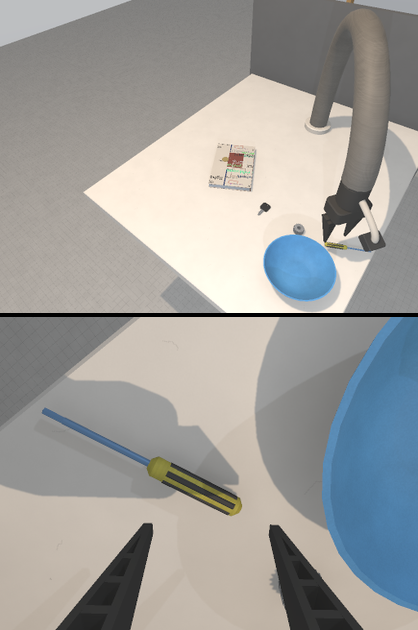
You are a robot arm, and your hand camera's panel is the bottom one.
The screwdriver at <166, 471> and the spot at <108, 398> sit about 1.8 inches from each other.
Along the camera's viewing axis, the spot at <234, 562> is 7.4 inches out.
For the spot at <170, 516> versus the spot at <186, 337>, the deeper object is the spot at <170, 516>.
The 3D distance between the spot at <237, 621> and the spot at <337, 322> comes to 7.5 inches.
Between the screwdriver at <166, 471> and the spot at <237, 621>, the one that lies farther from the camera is the spot at <237, 621>.
